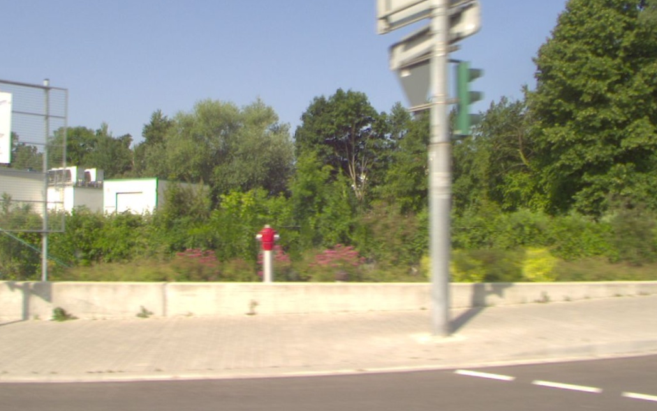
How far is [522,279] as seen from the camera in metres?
10.2

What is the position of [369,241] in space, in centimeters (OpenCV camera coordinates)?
(151, 134, 2445)

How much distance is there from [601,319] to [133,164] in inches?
2934

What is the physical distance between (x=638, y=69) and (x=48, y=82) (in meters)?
43.0

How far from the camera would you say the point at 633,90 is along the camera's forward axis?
4121 centimetres

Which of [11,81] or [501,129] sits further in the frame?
[501,129]

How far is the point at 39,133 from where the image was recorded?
1093cm

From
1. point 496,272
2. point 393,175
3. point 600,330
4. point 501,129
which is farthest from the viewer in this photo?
point 393,175

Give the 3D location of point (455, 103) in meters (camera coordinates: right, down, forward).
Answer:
(1.43, -1.13, 7.39)

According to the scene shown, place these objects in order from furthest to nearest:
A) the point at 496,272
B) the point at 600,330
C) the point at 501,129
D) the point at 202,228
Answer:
the point at 501,129 → the point at 202,228 → the point at 496,272 → the point at 600,330

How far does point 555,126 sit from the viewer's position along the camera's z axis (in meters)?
42.0

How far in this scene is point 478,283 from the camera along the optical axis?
942 centimetres

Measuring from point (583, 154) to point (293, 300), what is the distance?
3667 cm

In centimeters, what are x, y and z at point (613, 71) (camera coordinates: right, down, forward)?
(1728, -788, 4021)

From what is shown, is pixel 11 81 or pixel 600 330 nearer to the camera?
pixel 600 330

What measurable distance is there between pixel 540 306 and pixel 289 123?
6334 cm

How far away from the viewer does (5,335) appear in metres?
7.55

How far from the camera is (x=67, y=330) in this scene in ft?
25.5

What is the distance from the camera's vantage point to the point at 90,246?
26.9 meters

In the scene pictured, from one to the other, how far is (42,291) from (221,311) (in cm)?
262

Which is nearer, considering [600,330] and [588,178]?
[600,330]

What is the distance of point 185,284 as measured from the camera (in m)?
8.84

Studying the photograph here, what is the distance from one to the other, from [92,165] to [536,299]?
74.7 metres
